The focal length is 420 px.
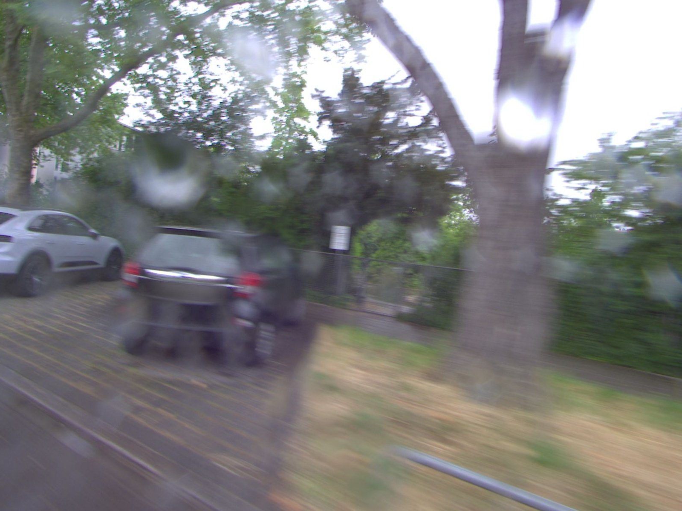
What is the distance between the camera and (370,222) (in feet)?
36.5

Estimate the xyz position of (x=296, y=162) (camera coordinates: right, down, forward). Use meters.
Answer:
(-1.27, -2.63, 12.48)

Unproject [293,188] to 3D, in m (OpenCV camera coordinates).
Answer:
(-1.36, -1.85, 12.31)

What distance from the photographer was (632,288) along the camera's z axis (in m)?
6.93

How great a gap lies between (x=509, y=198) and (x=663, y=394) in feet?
12.3

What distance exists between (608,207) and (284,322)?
9093 mm

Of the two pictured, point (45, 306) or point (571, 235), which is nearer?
point (45, 306)

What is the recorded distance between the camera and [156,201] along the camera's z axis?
15241 mm

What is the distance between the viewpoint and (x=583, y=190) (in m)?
9.98

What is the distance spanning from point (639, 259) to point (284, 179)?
8942mm

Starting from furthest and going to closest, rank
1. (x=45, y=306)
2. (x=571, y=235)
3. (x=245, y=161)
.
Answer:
(x=245, y=161) > (x=571, y=235) > (x=45, y=306)

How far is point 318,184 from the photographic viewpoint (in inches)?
488

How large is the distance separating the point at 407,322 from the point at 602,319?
12.4 feet

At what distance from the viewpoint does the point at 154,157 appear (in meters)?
14.8

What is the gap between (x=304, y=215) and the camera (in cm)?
1228

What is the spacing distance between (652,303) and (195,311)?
7.02 metres

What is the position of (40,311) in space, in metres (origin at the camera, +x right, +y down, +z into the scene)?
(-4.89, 0.89, 7.08)

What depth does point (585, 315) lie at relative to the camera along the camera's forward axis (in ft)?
23.9

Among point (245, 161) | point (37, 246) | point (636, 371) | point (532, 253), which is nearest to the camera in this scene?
point (532, 253)

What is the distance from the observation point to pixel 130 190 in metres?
15.8

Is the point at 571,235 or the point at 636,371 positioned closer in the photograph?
the point at 636,371

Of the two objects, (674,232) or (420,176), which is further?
(420,176)

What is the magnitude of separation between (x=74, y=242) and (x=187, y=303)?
6.31 m
